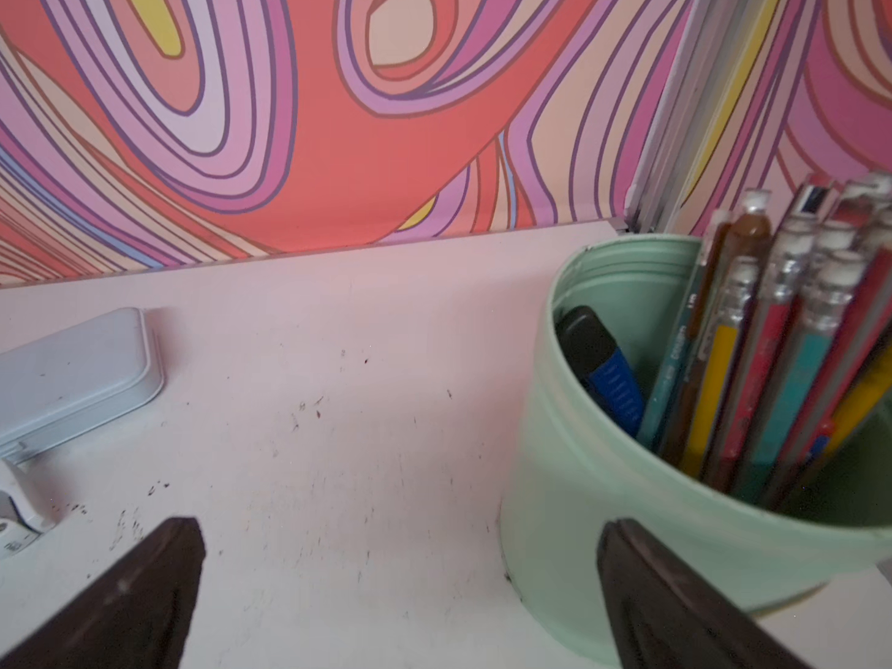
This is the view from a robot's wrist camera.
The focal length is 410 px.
how much left or right till im lined up with the pale green cup at (760,560) -> right: 8.5 cm
My hand camera: how far up or down to the pale green cup at (760,560) from my aim? -> down: 0.8 cm
Work out how far the pale green cup at (760,560) is from the camera's viewpoint. -> 10.0 cm
